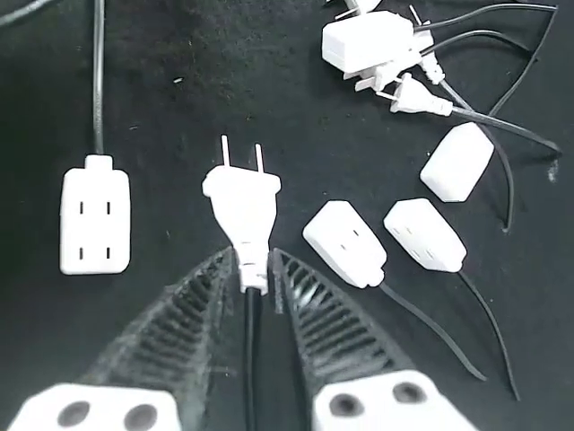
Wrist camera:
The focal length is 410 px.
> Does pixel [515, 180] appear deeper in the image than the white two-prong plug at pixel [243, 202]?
yes
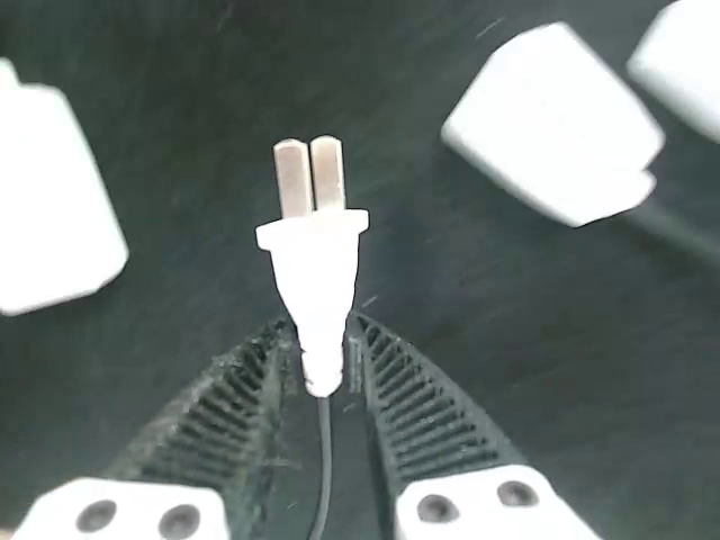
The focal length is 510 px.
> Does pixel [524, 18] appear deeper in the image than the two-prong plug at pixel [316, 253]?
yes
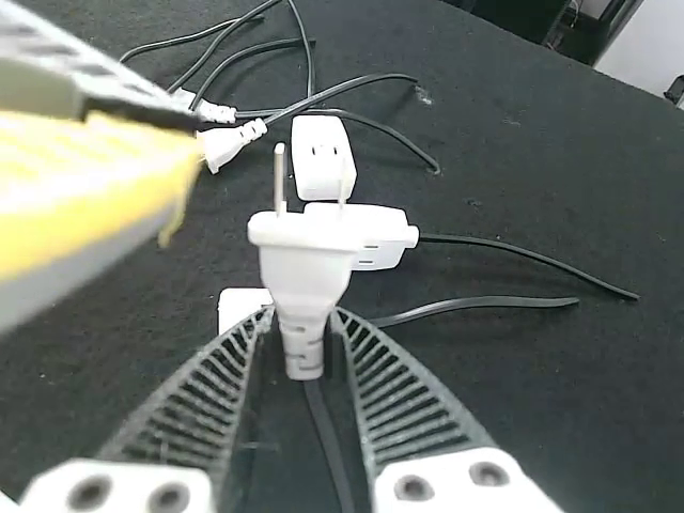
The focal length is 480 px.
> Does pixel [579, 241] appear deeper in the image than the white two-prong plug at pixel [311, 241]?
yes
